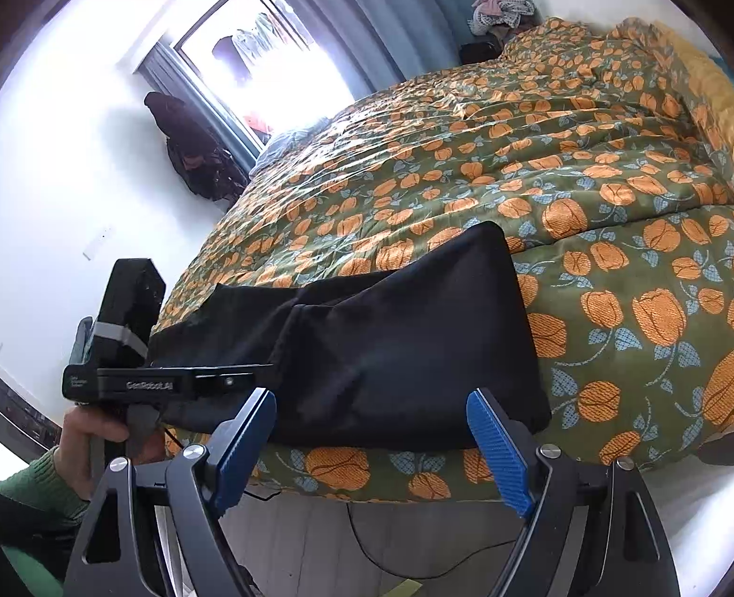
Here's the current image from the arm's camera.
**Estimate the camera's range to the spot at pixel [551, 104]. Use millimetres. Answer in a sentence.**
The range from the camera to the spot at pixel [551, 104] is 391mm.

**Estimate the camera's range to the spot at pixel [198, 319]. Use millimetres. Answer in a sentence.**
The range from the camera to the spot at pixel [198, 319] is 447mm.

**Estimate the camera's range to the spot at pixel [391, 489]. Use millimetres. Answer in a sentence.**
The range from the camera to the spot at pixel [391, 489] is 175mm.

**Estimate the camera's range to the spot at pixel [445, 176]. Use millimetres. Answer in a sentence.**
The range from the camera to the spot at pixel [445, 176] is 406mm.

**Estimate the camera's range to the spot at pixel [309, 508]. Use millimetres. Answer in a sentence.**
The range from the camera to the spot at pixel [309, 508] is 609mm.

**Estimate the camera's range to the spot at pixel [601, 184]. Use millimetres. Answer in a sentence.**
The range from the camera to the spot at pixel [601, 184] is 218mm.

